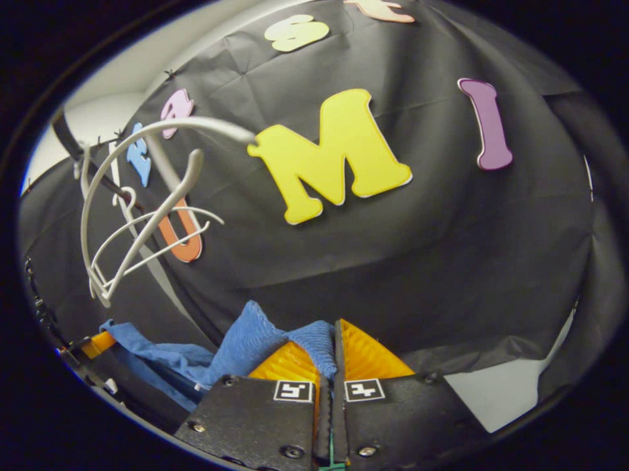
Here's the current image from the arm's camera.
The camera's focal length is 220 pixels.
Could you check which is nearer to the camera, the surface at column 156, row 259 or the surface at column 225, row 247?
surface at column 225, row 247

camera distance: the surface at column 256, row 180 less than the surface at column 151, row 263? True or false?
True

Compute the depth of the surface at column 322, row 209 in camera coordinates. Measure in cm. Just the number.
53.3

